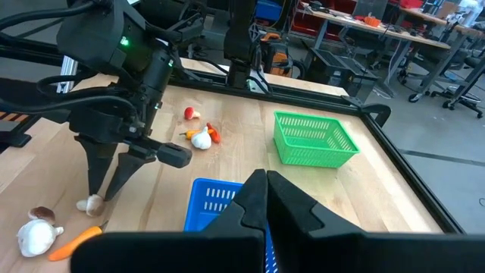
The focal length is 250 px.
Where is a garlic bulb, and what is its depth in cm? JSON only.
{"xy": [201, 139], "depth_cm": 44.6}
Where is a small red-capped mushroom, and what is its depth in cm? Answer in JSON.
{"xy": [191, 114], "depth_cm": 51.0}
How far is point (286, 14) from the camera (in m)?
3.46
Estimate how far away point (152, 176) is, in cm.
38.6
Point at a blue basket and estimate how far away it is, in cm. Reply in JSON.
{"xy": [213, 193], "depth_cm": 33.9}
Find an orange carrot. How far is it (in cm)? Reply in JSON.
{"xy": [63, 253], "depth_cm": 27.0}
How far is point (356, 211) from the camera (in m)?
0.42
